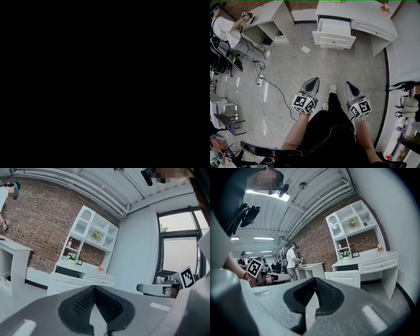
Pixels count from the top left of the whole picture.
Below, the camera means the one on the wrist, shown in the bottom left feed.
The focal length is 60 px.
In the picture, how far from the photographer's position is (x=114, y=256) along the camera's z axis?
6.107 feet

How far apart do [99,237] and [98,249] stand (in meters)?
0.372

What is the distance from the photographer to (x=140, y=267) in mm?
1190

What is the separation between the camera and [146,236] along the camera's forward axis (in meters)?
1.303

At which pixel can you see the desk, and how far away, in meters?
[82,279], 0.503 meters

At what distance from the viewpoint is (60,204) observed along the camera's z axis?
41.01 inches

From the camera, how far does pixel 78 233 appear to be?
40.67 inches

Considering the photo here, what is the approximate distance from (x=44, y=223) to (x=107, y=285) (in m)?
1.733

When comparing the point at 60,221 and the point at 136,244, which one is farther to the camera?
the point at 136,244

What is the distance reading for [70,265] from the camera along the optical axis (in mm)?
799

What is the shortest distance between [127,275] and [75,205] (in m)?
2.074

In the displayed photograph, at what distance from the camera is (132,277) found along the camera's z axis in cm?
123.6

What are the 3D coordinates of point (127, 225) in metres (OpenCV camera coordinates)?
(0.719, -0.820, 1.894)

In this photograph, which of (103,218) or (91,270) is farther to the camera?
(103,218)

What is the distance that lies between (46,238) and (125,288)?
77.11 inches

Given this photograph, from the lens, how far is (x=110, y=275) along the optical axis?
47.91 inches

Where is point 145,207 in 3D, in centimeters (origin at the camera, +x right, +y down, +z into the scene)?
(122.7, -127.6, 150.8)

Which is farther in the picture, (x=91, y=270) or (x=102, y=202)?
(x=102, y=202)
